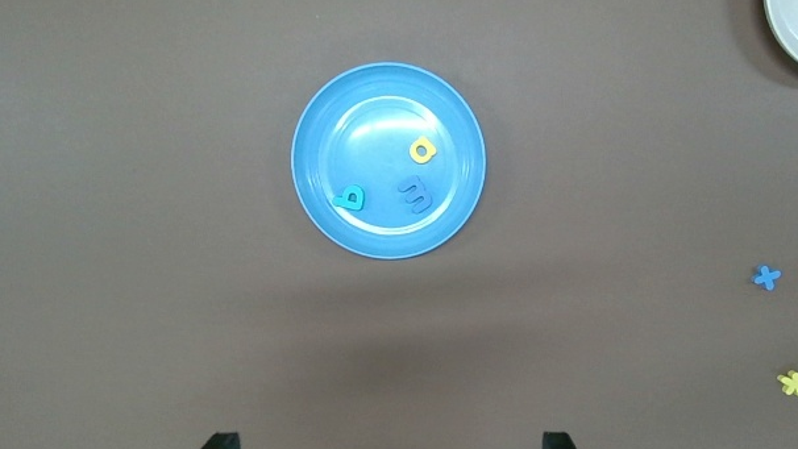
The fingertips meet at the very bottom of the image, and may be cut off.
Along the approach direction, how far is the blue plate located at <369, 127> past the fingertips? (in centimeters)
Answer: 38.3 centimeters
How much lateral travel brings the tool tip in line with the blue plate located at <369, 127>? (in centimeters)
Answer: left: 4.9 centimeters
